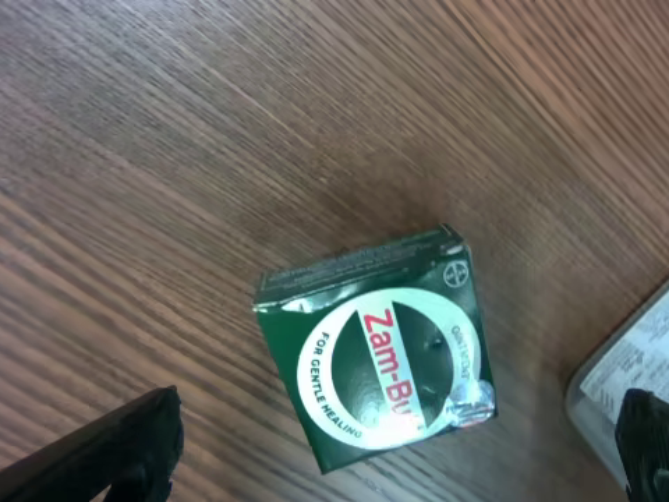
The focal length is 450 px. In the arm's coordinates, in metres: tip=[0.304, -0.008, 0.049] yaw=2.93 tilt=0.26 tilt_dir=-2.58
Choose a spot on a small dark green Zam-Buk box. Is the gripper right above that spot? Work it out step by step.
Small dark green Zam-Buk box: pixel (371, 321)
Where the gripper would land: (376, 337)
Error right in the image: about -0.001 m
Error up in the image: about 0.006 m
Image right, in the arm's axes = (cos(yaw), sin(yaw)) = (cos(2.93), sin(2.93)) = (-0.978, 0.210)
Image up, in the arm's axes = (-sin(yaw), cos(yaw)) = (-0.210, -0.978)
Move = error right * image right + error up * image up = -0.001 * (-0.978, 0.210) + 0.006 * (-0.210, -0.978) = (0.000, -0.006) m
Target = tip + move = (0.304, -0.008) + (0.000, -0.006) = (0.304, -0.014) m
Length of the move = sqrt(0.000^2 + (-0.006)^2) = 0.006 m
Lined up (within 0.02 m)? 0.006 < 0.02, so yes
